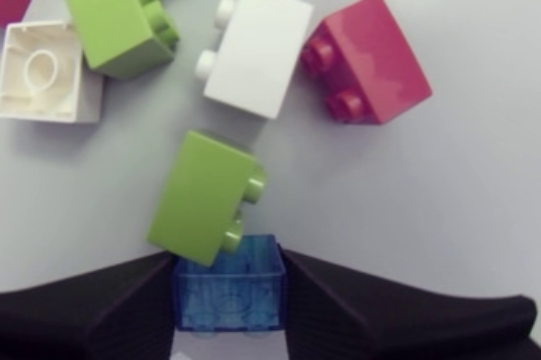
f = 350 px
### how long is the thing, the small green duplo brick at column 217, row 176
about 1.2 inches

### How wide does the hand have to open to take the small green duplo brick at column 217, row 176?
about 0.8 inches

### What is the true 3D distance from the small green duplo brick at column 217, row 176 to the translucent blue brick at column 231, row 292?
about 1.3 inches

